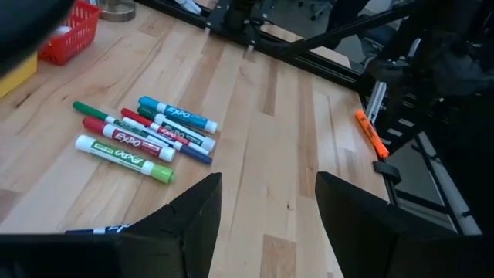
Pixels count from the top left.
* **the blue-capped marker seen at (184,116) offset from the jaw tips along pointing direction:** 27 centimetres.
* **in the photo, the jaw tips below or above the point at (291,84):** Below.
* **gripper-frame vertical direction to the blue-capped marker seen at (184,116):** Down.
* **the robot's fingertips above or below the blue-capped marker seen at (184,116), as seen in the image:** Below.
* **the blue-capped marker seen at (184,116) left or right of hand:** Left.
